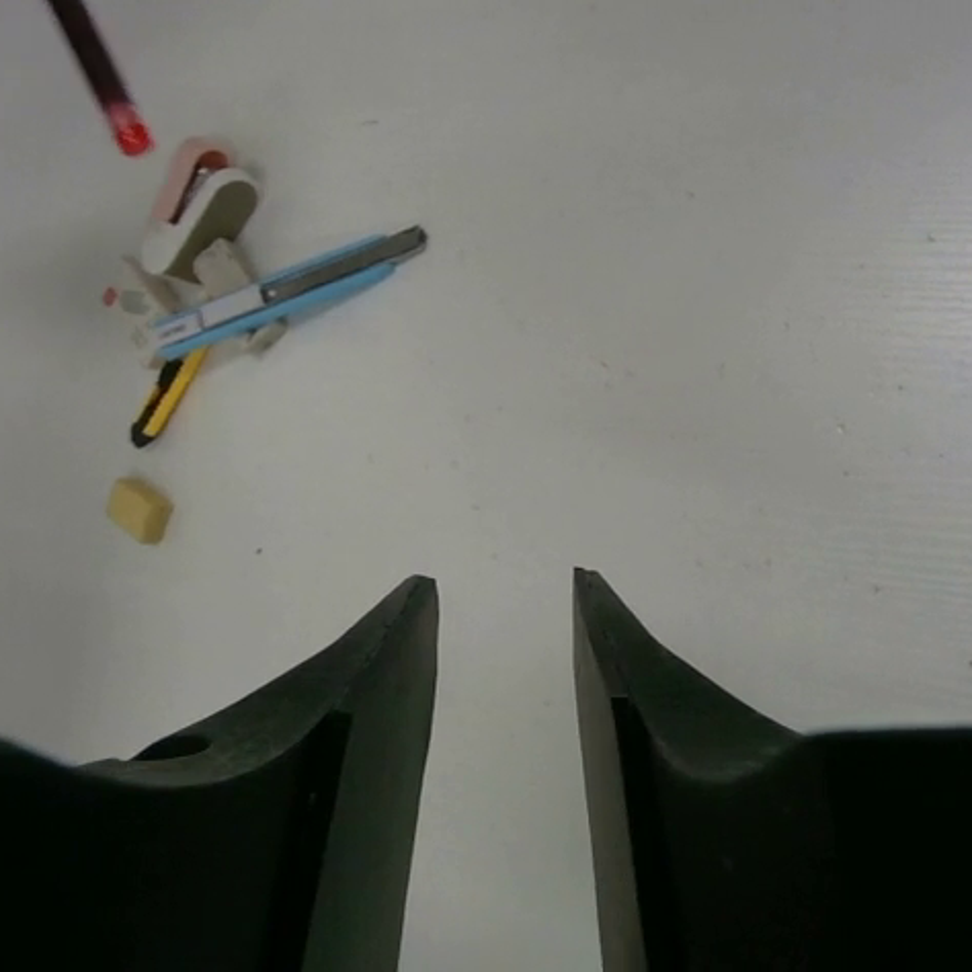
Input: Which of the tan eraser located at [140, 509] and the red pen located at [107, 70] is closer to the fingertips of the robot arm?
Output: the red pen
